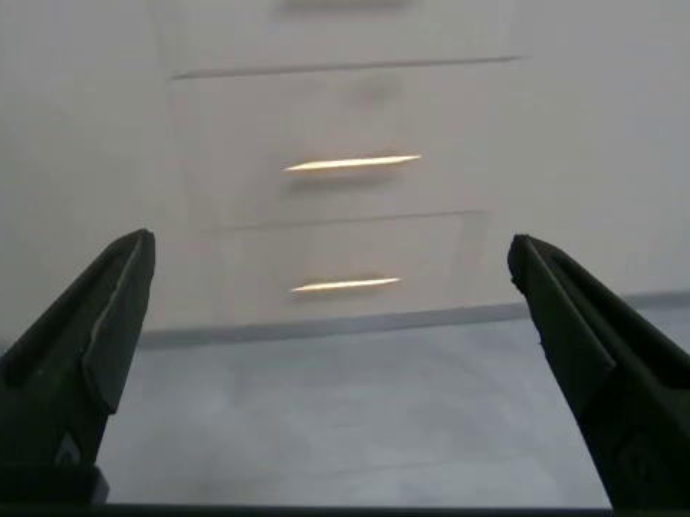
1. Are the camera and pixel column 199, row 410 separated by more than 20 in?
Yep
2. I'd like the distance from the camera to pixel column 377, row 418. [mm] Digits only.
776
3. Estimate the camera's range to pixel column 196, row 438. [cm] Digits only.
71.9
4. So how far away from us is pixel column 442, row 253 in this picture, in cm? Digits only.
80.8
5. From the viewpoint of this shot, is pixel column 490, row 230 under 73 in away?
Yep
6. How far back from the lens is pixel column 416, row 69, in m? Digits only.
0.579
